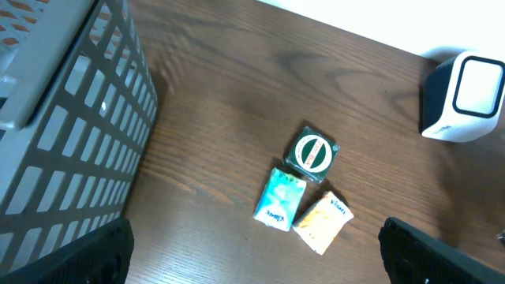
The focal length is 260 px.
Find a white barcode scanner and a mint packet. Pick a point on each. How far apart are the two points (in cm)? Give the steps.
White barcode scanner: pixel (461, 102), depth ≈ 37.3 cm
Mint packet: pixel (285, 188), depth ≈ 35.5 cm
Offset in the image plane ≈ 29.0 cm
Depth offset = 37.3 - 35.5 = 1.8 cm
Straight-line distance = √(offset in the image plane² + depth offset²) = √(29.0² + 1.8²) = 29.1 cm
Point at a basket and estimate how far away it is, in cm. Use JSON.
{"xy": [80, 97], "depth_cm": 16.5}
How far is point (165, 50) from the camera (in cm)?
42.0
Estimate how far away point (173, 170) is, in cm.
37.7
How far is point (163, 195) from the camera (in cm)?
36.8
